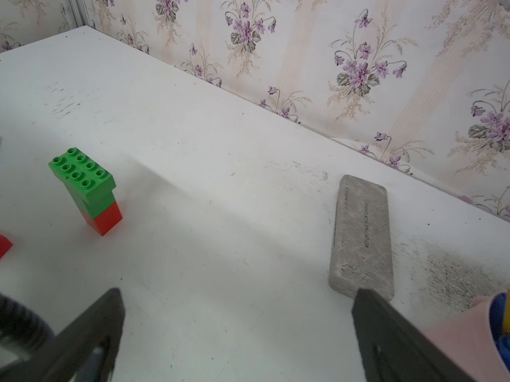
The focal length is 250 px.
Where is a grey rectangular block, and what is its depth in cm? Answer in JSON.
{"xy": [361, 236], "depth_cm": 32.2}
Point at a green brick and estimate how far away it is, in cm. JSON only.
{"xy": [82, 172], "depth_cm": 26.9}
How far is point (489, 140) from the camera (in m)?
0.40
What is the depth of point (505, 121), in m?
0.38
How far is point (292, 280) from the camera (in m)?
0.31
